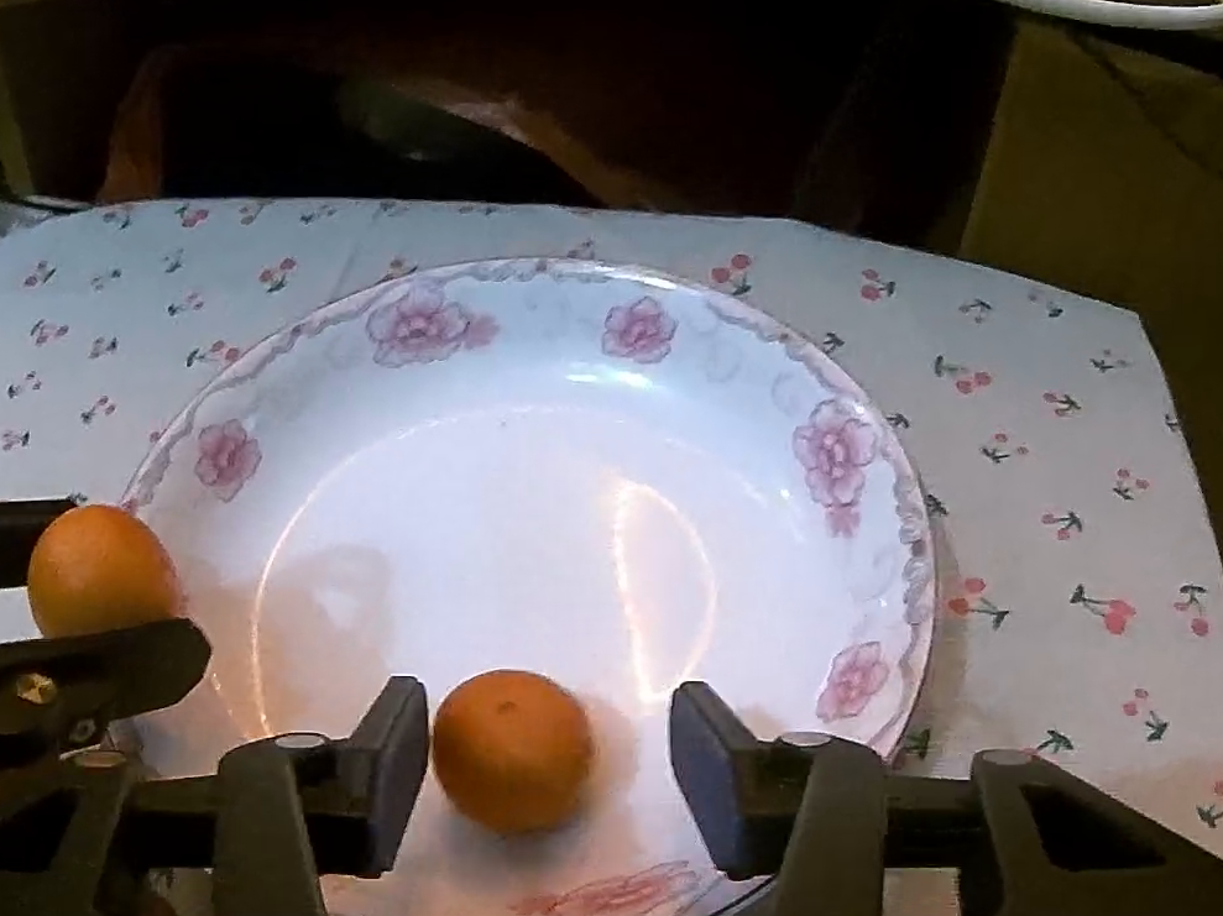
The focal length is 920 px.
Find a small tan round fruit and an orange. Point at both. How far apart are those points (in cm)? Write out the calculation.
Small tan round fruit: pixel (515, 738), depth ≈ 16.0 cm
Orange: pixel (102, 570), depth ≈ 15.6 cm
Offset in the image plane ≈ 8.3 cm
Depth offset = 16.0 - 15.6 = 0.4 cm
Straight-line distance = √(offset in the image plane² + depth offset²) = √(8.3² + 0.4²) = 8.3 cm
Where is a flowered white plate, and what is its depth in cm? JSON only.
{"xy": [610, 481], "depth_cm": 22.8}
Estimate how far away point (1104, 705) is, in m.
0.183
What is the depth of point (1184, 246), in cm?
25.5
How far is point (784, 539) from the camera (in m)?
0.208
